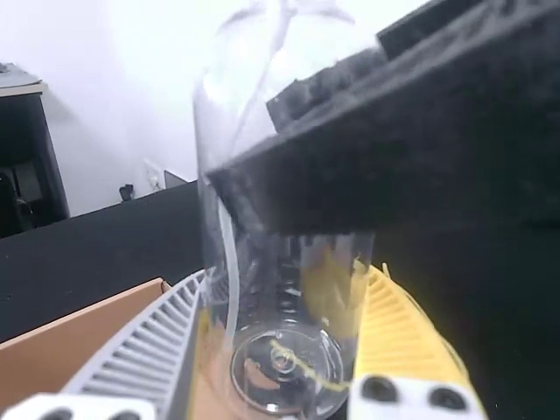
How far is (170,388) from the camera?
82 mm

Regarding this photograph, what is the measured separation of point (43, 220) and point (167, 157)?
0.587 m

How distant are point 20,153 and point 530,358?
1.660m

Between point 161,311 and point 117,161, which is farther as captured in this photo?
point 117,161

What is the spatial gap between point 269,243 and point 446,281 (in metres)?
0.311

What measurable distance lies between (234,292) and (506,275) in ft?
1.146

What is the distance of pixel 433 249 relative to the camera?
0.406 meters

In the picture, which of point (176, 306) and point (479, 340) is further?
point (479, 340)

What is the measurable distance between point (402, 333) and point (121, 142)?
1817 millimetres

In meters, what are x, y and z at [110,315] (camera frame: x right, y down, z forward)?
(-0.101, 0.070, 0.252)

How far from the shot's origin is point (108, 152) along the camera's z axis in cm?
174.8

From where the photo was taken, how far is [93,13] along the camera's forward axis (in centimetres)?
152.5

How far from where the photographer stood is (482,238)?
42.5 centimetres

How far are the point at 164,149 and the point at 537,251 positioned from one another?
132.2cm

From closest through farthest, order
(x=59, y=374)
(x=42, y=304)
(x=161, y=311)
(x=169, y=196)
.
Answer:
(x=161, y=311) → (x=59, y=374) → (x=42, y=304) → (x=169, y=196)

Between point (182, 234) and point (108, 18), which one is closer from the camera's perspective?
point (182, 234)

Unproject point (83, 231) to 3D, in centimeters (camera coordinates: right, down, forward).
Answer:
(-20.7, 3.0, 44.3)

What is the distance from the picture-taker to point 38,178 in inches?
61.18

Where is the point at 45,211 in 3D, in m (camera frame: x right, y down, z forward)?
(-0.906, 0.027, 1.614)

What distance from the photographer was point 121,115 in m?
1.710

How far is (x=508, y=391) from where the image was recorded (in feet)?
0.847

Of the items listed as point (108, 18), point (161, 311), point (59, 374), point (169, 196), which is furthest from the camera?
point (108, 18)

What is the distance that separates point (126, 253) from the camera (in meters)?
0.402
